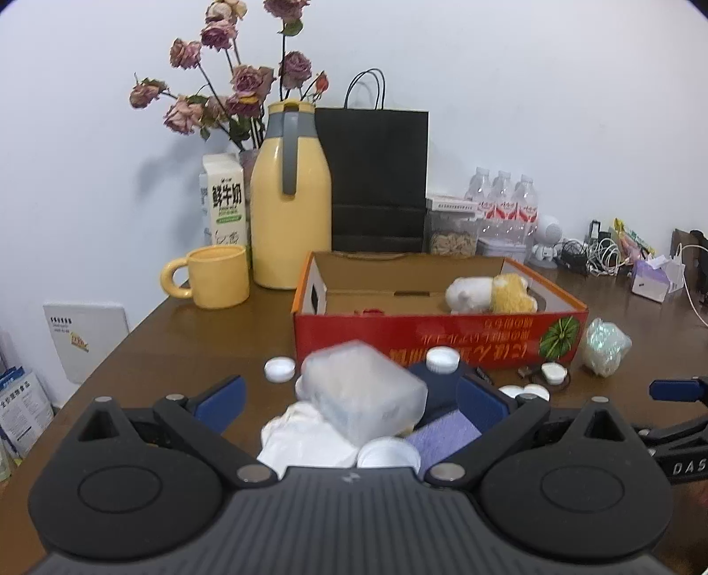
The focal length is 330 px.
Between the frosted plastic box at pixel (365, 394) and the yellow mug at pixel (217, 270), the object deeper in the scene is the yellow mug.
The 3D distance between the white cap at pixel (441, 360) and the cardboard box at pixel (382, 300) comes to 9.0 inches.
